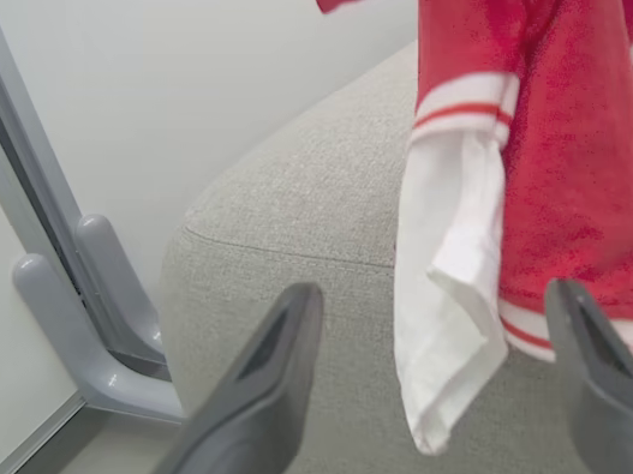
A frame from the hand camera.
How far does the camera sit from pixel 22,406, in cm? Answer in JSON.
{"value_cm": 64.6}

How far does the camera sit from pixel 556,23, in cm? Answer in JSON.
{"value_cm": 15.7}

How far does the camera sit from pixel 273,202, in cm? Answer in JSON.
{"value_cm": 39.1}

How far does the camera sit from pixel 205,439, in cm? Answer in JSON.
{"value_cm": 7.8}

How far does the camera sit from pixel 268,160, in cm? Answer in JSON.
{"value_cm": 44.4}

How far does the camera sit from pixel 531,148, in cm? Answer in JSON.
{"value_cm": 16.3}

